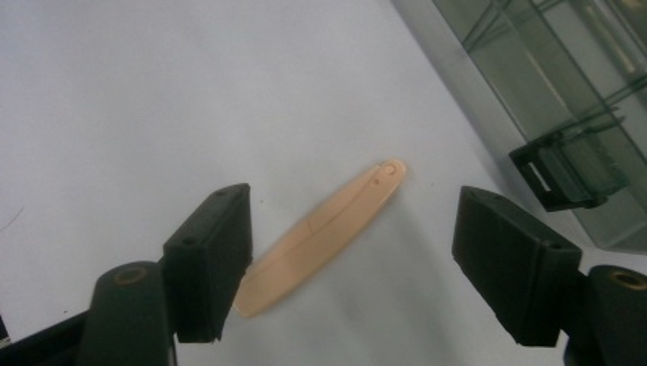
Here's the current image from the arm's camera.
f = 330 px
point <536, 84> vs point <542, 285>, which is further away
point <536, 84>
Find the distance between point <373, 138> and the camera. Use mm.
135
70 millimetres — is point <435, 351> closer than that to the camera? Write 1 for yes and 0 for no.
0
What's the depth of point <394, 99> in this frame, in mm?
137
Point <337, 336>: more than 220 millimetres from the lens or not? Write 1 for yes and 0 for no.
0
